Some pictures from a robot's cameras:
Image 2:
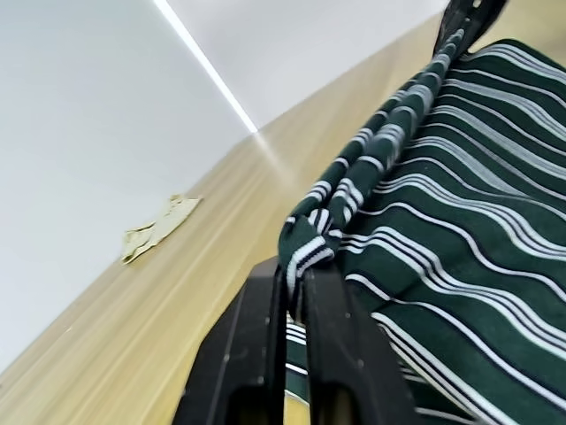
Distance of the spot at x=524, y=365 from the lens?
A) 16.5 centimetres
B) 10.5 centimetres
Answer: B)
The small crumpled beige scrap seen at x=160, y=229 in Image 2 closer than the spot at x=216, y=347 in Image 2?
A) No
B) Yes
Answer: A)
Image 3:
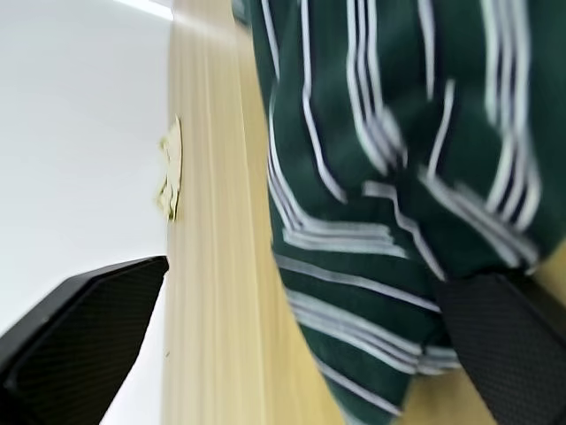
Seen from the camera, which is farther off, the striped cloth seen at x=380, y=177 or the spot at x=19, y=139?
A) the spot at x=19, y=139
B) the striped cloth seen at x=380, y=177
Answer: A)
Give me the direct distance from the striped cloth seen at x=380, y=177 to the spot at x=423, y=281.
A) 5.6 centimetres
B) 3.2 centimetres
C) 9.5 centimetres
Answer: B)
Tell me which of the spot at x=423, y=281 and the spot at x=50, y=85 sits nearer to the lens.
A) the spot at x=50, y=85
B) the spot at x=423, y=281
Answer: B)
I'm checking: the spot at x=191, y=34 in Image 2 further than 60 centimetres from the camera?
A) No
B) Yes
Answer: B)
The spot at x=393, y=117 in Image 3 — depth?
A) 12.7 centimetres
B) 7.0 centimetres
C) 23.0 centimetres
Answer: B)
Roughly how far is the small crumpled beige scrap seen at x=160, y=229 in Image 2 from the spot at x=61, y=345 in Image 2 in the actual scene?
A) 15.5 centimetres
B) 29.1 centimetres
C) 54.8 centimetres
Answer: B)
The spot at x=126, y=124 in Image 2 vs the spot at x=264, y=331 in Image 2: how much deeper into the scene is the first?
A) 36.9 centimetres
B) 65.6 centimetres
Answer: B)
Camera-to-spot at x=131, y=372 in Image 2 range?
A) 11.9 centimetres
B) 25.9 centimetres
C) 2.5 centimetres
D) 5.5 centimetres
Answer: B)
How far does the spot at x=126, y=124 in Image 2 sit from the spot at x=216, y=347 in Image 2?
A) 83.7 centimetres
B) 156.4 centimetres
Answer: A)
